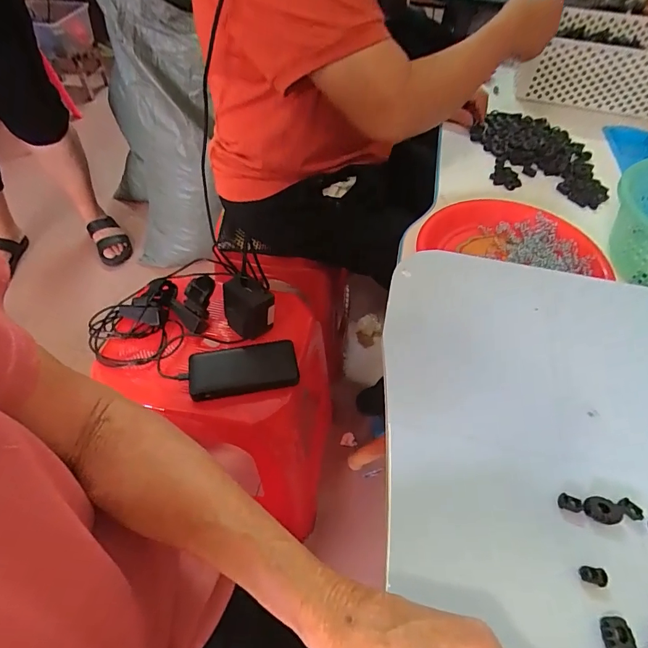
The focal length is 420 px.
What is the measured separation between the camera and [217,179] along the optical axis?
778mm

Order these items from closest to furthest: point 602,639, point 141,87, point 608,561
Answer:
point 602,639, point 608,561, point 141,87

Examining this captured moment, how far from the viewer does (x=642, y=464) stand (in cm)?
30.9

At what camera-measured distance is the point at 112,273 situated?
1.555 metres

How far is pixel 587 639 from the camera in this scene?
0.250 meters

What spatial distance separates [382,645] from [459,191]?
0.587 meters

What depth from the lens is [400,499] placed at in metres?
0.297

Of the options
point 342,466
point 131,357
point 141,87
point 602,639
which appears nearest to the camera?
point 602,639

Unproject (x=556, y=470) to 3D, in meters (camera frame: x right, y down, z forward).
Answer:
(0.171, 0.107, 0.306)

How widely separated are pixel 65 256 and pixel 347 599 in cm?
172.6

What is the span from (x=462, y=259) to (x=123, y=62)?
3.928 feet

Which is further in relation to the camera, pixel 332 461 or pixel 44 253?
pixel 44 253

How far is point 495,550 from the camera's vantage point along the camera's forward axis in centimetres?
28.0

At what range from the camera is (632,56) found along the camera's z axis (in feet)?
2.297

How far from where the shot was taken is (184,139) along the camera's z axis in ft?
3.779

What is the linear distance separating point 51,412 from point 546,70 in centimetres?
87.4

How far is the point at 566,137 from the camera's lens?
0.698 meters

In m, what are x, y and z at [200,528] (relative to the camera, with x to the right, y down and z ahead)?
(-0.077, 0.127, 0.259)

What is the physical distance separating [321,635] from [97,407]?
203 millimetres

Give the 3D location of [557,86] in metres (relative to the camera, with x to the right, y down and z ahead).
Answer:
(0.424, -0.432, 0.757)

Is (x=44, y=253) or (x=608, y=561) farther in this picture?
(x=44, y=253)

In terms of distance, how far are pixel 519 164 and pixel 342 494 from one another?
2.603 feet

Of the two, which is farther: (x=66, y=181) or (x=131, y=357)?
(x=66, y=181)
